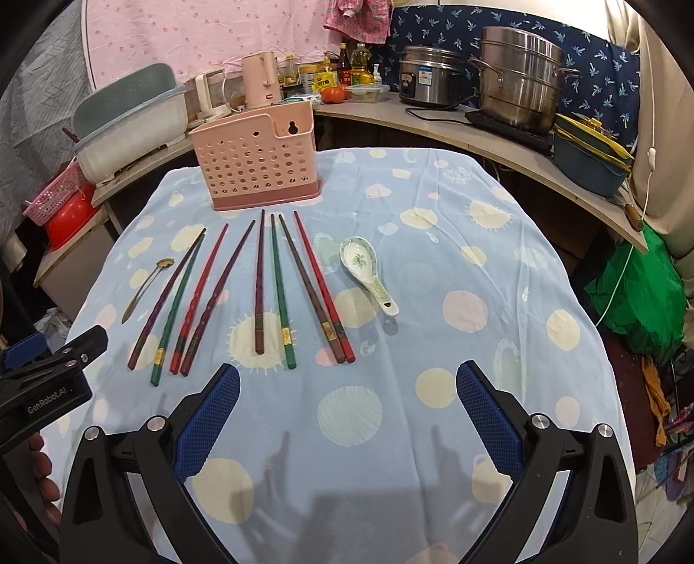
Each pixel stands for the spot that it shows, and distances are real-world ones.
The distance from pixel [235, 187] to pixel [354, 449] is 0.39 metres.
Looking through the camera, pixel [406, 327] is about 0.24 metres away.
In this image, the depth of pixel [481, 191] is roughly 0.38 metres.
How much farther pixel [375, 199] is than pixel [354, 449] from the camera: 0.21 metres.
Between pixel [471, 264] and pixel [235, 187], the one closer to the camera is pixel [471, 264].
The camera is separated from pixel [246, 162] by 0.34 metres.
